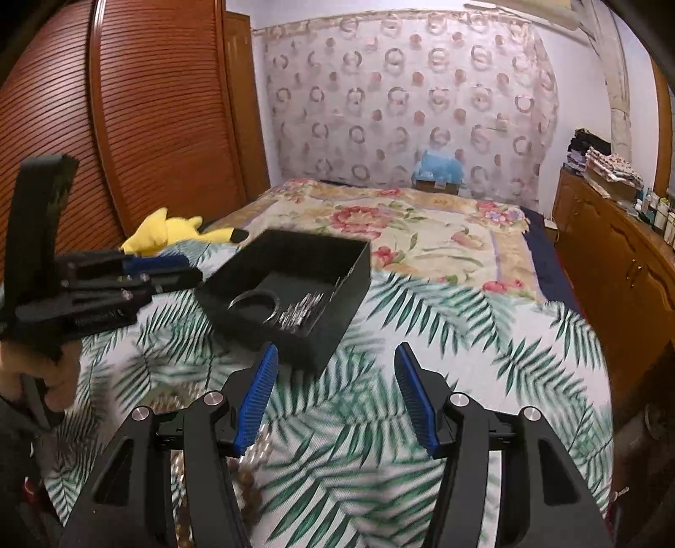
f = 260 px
Question: Depth reading at the spot at pixel (453, 228) (cm)? Return JSON.
Answer: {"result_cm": 96.9}

Question: Where along the depth axis is the wooden wardrobe at (160, 126), counting from the camera (cm)? Return JSON.
Answer: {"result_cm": 73.6}

Question: Camera-to-palm-leaf cloth at (443, 337) range (cm)? Return JSON.
Answer: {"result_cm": 22.0}

Question: What's the depth to the black open box at (295, 248) (cm)? Return JSON.
Answer: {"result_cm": 29.3}

Question: What depth does the camera see the yellow plush toy at (169, 231) at (cm)? Return JSON.
Answer: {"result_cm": 64.6}

